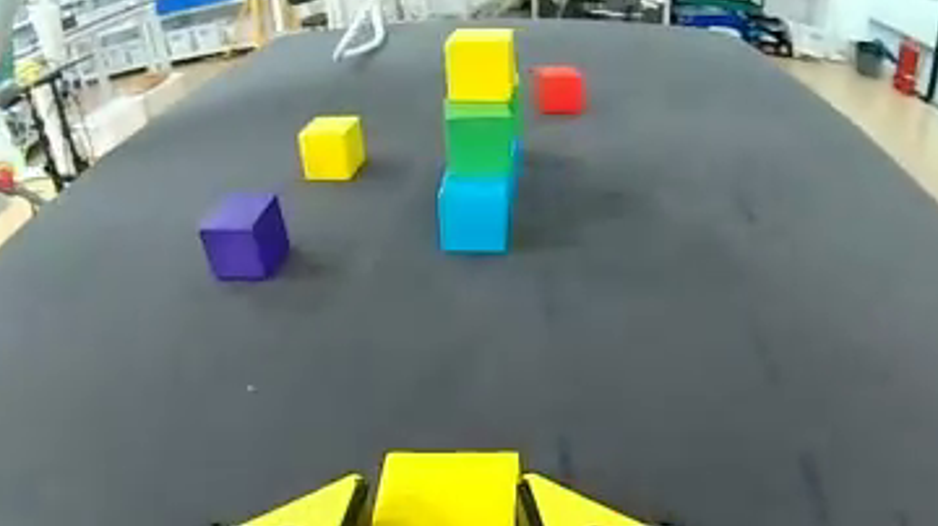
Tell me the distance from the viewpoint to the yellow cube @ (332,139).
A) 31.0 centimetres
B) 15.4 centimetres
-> A
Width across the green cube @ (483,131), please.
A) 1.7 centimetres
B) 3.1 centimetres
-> B
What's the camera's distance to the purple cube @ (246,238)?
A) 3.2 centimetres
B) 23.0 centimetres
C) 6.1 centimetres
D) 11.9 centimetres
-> B
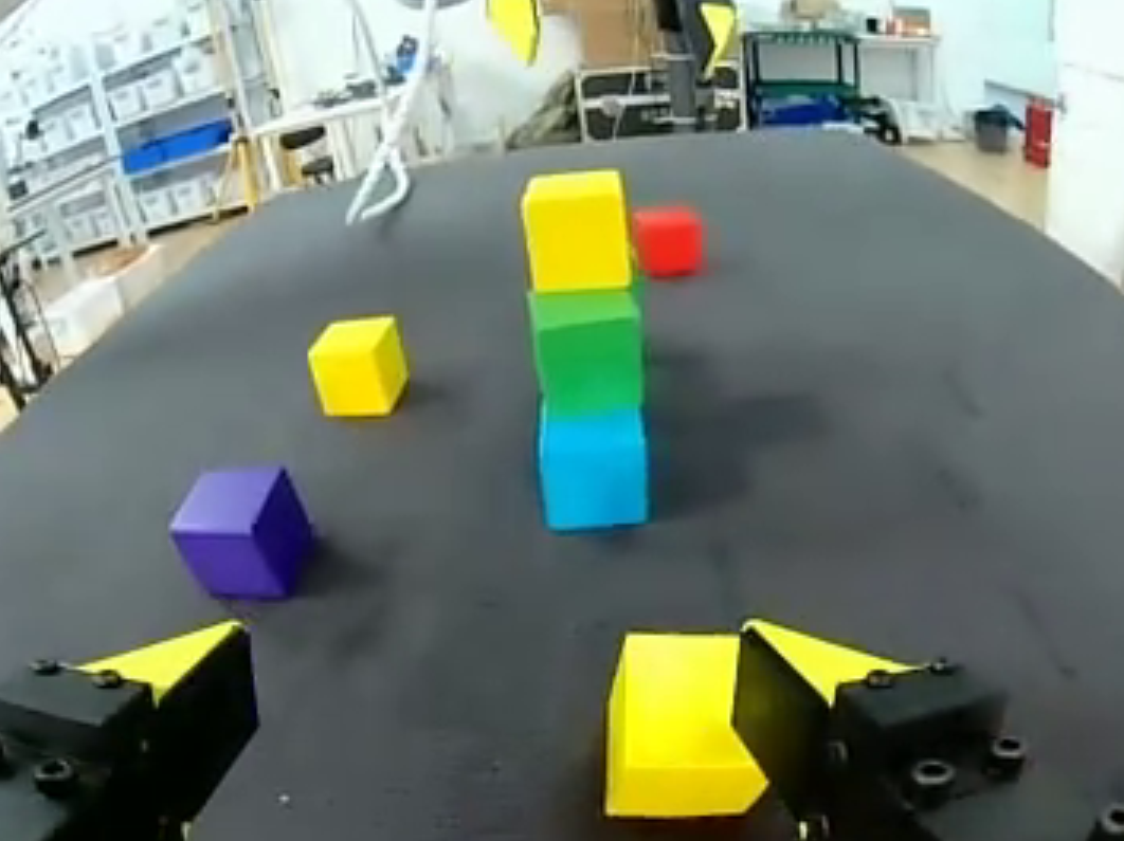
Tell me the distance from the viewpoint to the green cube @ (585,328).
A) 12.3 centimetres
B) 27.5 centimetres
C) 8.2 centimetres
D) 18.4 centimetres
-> D
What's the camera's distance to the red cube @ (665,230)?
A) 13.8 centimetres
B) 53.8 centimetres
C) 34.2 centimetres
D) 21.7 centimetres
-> C
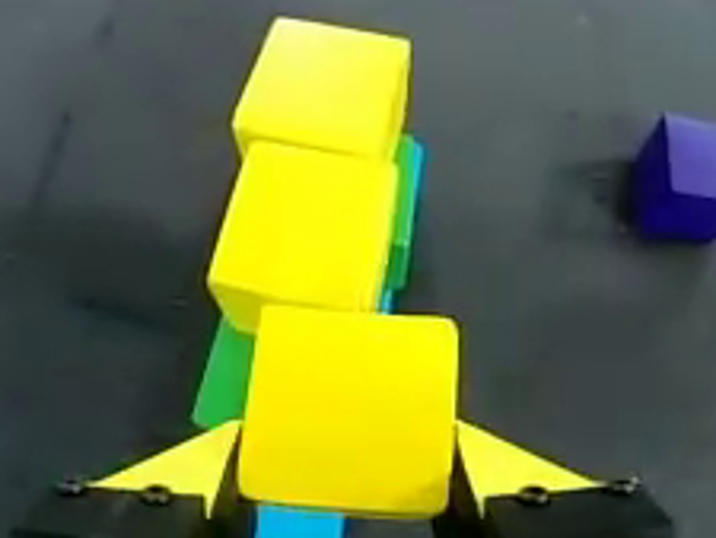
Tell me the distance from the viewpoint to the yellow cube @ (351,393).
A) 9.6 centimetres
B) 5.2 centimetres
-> A
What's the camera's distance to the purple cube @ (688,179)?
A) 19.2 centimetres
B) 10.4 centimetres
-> A
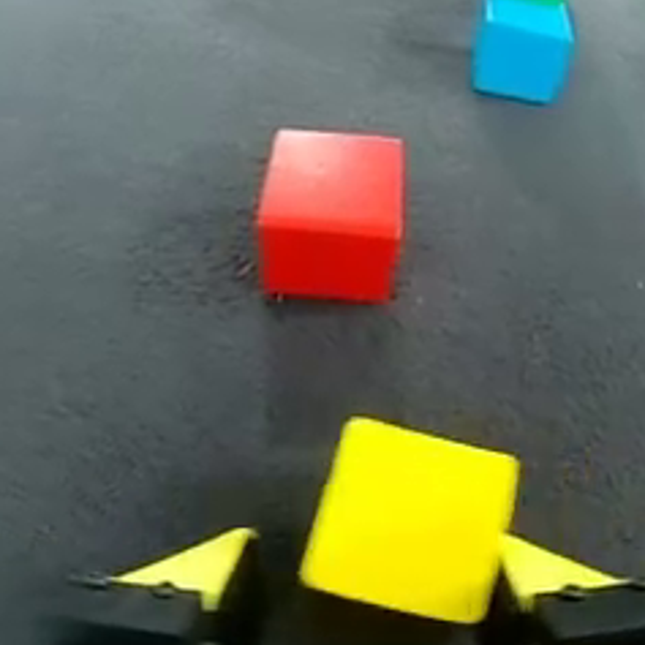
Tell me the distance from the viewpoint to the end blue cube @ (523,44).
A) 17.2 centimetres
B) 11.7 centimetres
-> A
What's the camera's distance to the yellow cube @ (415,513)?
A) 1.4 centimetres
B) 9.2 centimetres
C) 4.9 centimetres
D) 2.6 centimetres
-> B
